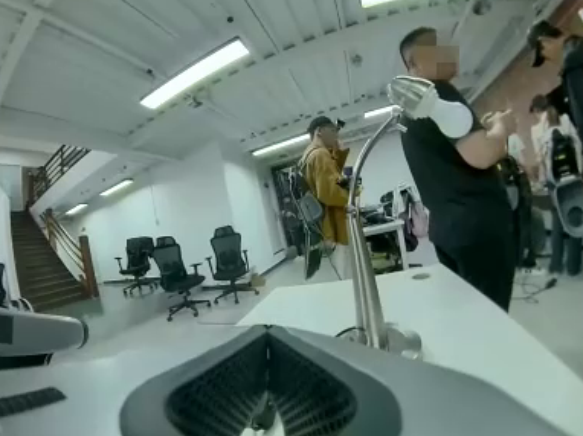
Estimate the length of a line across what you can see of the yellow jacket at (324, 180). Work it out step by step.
True size: about 60.4 cm
Edge pixels: (324, 236), (325, 148)
Size in pixels = sqrt((325 - 324)^2 + (236 - 148)^2) = 88 px
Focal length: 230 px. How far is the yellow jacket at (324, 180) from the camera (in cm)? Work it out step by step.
Depth = focal length * true size / size in pixels = 230 * 60.4 / 88 = 157.9 cm
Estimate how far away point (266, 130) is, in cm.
454.9
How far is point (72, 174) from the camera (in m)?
4.057
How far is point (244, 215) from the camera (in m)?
4.541
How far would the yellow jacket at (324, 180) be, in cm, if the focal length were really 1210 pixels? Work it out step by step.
Depth = focal length * true size / size in pixels = 1210 * 60.4 / 88 = 830.5 cm
